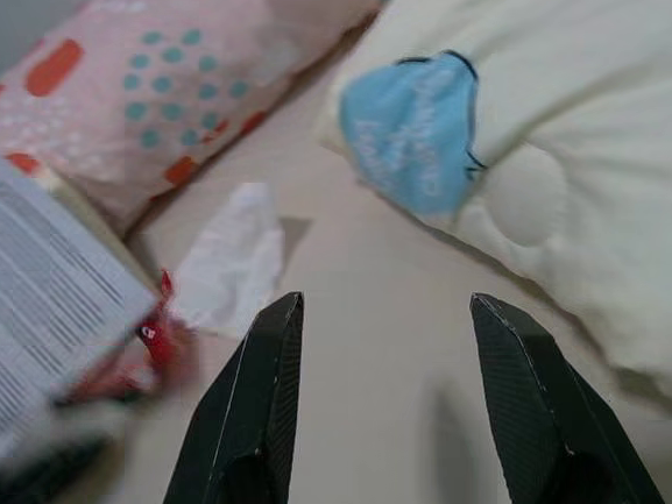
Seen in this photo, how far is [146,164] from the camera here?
15.71 inches

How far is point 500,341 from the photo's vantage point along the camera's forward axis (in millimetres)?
92

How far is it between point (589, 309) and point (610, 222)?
0.027 m

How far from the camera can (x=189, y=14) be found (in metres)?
0.423

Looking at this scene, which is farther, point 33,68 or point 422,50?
point 33,68

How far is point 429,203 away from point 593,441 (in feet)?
0.507

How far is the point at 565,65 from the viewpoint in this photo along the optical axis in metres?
0.151

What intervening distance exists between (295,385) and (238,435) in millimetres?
24

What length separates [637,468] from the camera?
6.4 centimetres

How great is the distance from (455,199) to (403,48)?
7.4cm

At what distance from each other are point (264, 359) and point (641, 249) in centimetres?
10.4

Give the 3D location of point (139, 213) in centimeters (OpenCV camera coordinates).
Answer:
(-16.8, -3.3, 40.8)

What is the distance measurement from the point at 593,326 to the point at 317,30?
13.96 inches

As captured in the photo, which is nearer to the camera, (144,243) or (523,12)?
(523,12)

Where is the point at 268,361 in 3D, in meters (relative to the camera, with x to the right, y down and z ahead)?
(-0.011, 0.019, 0.081)

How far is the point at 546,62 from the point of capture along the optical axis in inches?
6.17

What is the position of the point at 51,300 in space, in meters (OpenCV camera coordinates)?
(-0.189, 0.032, 0.319)

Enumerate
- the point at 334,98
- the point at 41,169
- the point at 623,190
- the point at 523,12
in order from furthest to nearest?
the point at 41,169, the point at 334,98, the point at 523,12, the point at 623,190

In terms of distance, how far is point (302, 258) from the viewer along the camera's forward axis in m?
0.299

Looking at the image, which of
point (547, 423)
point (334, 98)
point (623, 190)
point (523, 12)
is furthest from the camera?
point (334, 98)

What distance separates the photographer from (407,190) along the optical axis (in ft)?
0.730

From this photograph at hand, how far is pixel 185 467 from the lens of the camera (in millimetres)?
65

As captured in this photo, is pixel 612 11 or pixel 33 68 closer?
pixel 612 11
